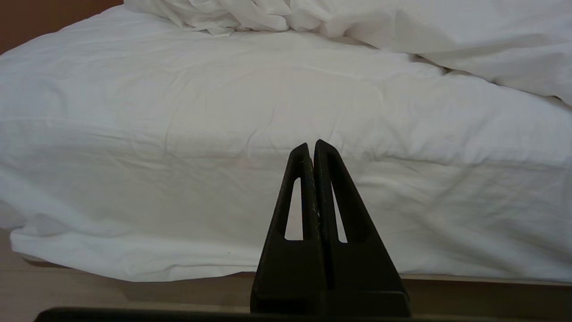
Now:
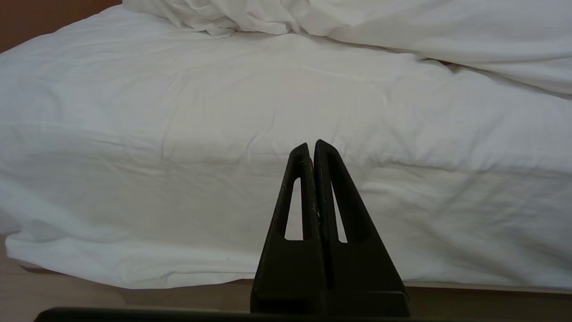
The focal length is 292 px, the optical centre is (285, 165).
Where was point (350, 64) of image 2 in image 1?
[347, 62]
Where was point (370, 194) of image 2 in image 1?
[367, 188]
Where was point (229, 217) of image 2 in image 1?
[230, 211]
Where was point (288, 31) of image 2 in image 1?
[287, 28]
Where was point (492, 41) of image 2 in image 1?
[485, 39]
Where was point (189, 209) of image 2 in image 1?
[191, 203]
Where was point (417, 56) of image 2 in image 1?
[411, 56]
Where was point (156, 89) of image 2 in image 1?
[159, 86]
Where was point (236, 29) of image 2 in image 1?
[236, 29]
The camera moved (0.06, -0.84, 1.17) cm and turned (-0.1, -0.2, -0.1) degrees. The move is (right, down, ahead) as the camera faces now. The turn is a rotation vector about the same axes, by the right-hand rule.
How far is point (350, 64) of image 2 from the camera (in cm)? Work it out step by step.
Same point in image 1: (347, 62)
Lens distortion: small
Corrected for the turn = (347, 62) rotated by (0.1, 0.2, 0.1) degrees = (348, 61)
Parallax in y = 61 - 64 = -3 px, too small to triangulate
Estimated depth ~ 49.3 cm
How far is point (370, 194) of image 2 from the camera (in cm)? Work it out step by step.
Same point in image 1: (367, 188)
Lens distortion: small
Corrected for the turn = (367, 188) rotated by (0.1, 0.2, 0.1) degrees = (368, 188)
Parallax in y = 188 - 194 = -6 px, too small to triangulate
Estimated depth ~ 38.8 cm
